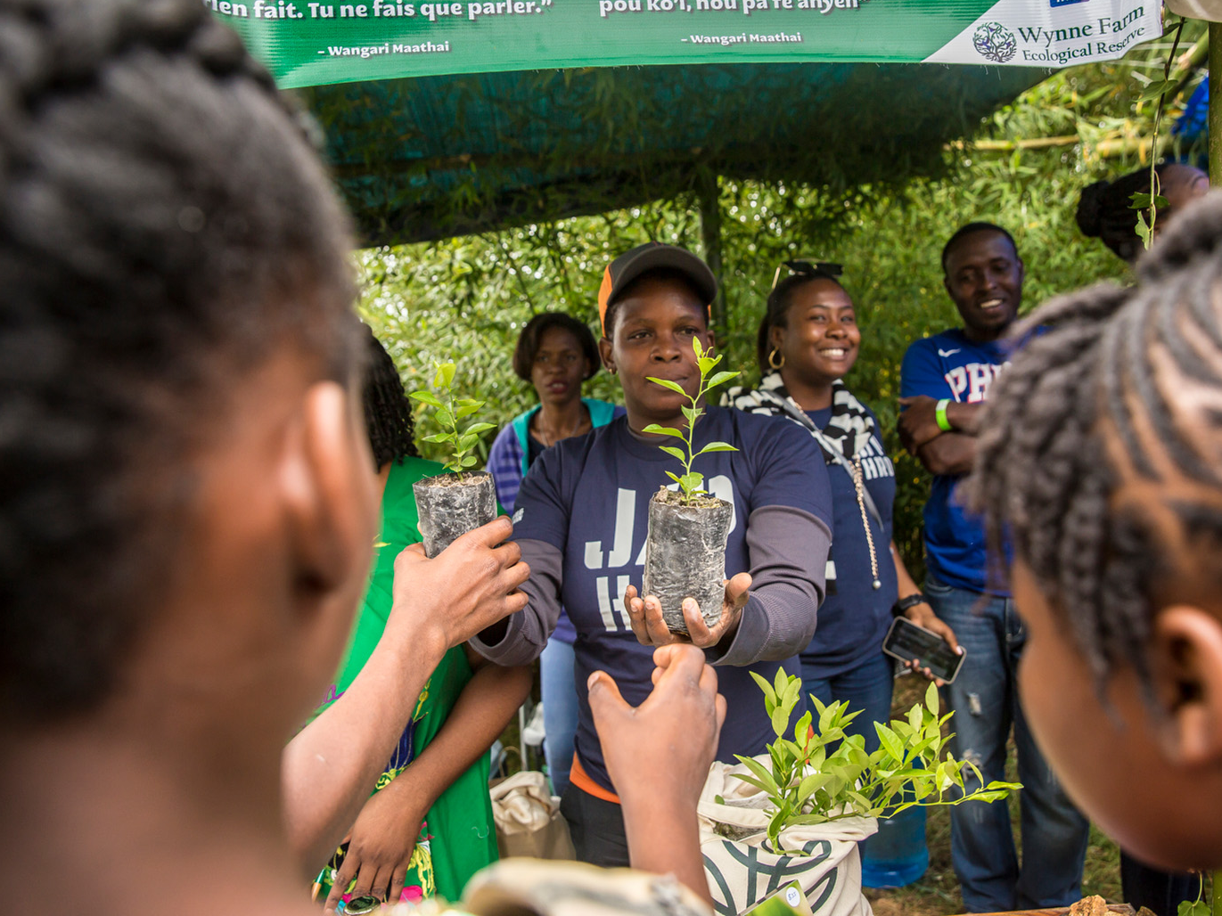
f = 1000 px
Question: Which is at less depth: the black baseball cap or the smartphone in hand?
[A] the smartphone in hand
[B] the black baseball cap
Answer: B

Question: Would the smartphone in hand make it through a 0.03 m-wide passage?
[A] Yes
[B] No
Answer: B

